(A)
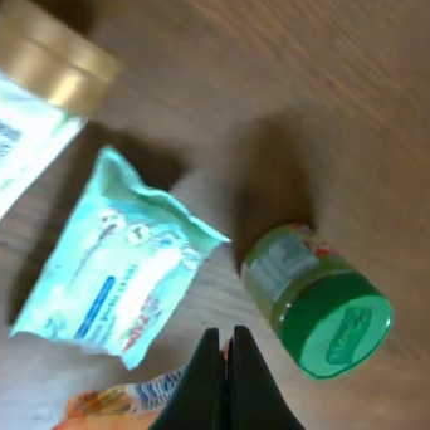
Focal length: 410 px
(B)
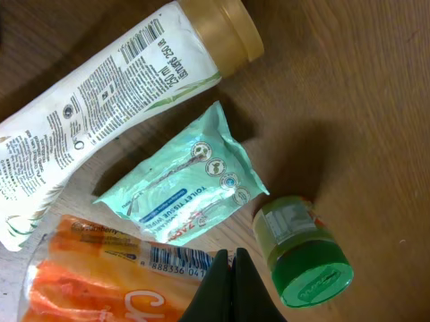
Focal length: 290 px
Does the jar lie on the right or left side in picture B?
right
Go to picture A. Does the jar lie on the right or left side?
right
